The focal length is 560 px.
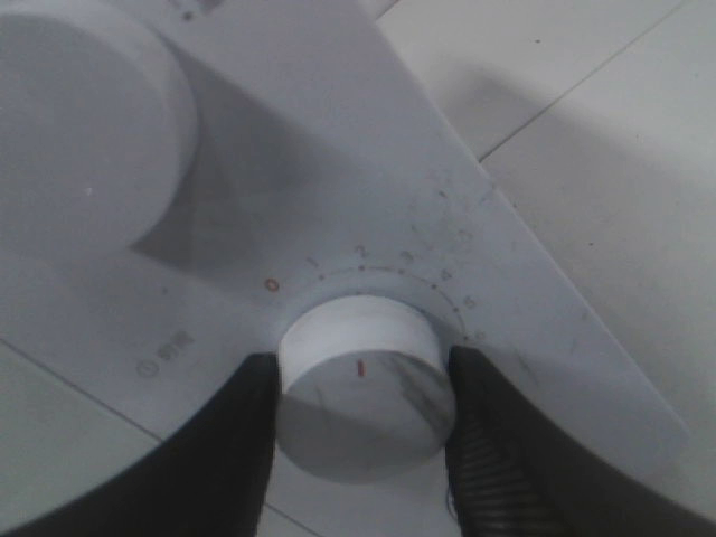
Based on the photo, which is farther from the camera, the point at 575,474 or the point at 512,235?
the point at 512,235

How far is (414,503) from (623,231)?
0.557 ft

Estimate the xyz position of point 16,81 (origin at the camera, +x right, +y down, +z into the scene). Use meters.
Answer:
(-0.046, -0.023, 0.077)

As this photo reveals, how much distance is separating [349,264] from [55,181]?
0.055m

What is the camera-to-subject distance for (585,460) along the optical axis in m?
0.077

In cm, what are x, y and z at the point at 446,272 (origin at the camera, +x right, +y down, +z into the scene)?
(1.9, 0.5, 11.9)

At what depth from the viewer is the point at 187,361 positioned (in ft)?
0.395

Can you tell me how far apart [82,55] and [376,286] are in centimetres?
6.8

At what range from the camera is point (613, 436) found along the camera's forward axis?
0.491 ft

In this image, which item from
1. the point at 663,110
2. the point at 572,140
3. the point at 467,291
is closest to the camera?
the point at 467,291

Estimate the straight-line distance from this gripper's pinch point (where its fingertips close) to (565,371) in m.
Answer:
0.053

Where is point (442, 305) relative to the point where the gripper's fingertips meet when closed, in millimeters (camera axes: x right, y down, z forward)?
(18, -18, 2)

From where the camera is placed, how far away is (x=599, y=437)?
0.149 metres

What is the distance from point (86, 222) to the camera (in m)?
0.086

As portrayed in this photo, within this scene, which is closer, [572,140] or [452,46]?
[572,140]

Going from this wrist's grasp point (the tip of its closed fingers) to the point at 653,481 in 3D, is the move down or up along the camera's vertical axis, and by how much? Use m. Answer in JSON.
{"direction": "down", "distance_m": 0.041}

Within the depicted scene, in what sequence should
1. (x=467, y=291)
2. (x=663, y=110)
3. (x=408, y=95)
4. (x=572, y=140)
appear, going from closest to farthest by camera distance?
(x=408, y=95), (x=467, y=291), (x=663, y=110), (x=572, y=140)

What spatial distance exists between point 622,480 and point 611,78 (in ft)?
1.116

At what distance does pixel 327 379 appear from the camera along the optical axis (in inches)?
4.17

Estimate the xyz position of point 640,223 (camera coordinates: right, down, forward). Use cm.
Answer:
(12.8, -1.1, 25.5)

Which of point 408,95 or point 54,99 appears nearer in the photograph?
point 54,99

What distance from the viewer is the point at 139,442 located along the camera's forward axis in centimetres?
12.7

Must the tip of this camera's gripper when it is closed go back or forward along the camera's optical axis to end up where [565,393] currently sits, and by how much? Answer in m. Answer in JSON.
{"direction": "forward", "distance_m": 0.019}

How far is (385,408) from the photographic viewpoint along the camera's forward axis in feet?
0.357

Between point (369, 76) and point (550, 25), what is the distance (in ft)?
1.397

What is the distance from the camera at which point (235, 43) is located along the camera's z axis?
0.306ft

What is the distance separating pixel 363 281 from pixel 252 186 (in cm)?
3.0
